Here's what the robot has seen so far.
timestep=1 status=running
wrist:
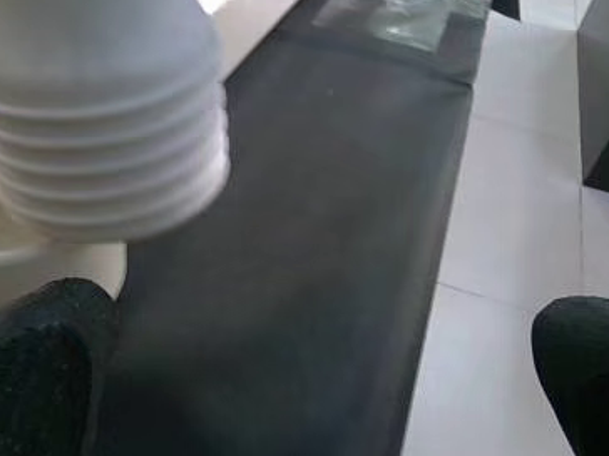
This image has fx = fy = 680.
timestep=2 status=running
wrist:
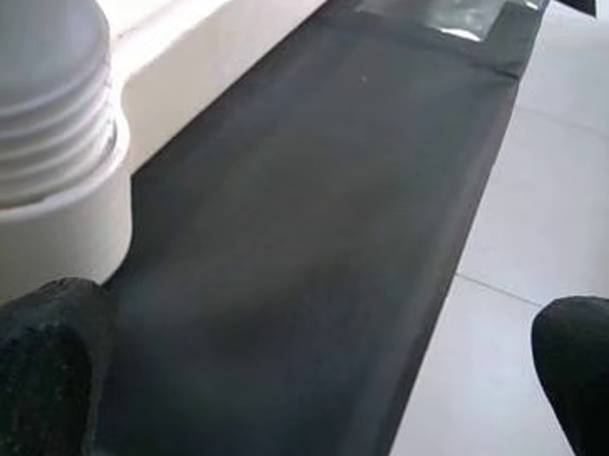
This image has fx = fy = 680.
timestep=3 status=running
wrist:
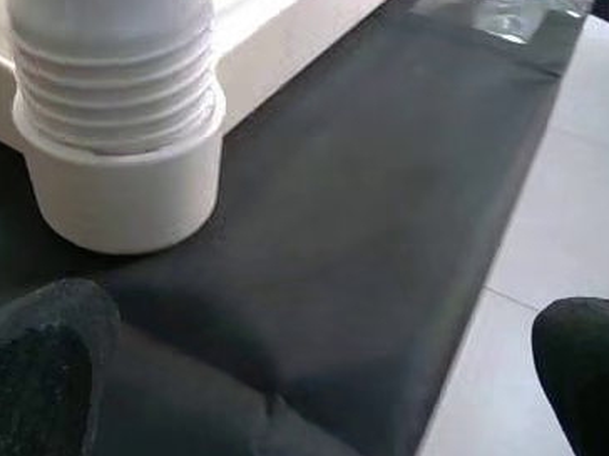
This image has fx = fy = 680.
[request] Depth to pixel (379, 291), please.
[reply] roughly 0.192m
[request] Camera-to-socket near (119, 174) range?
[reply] roughly 0.166m
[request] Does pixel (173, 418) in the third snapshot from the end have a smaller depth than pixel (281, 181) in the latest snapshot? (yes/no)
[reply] yes
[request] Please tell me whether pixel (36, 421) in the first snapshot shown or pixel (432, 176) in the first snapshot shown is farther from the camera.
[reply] pixel (432, 176) in the first snapshot shown
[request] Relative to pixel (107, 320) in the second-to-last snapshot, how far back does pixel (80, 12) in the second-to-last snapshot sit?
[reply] roughly 0.032m
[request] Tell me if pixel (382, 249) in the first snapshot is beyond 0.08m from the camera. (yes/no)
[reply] yes
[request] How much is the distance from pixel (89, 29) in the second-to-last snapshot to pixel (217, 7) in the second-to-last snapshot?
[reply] roughly 0.101m
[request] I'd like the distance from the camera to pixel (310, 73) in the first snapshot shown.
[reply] roughly 0.280m
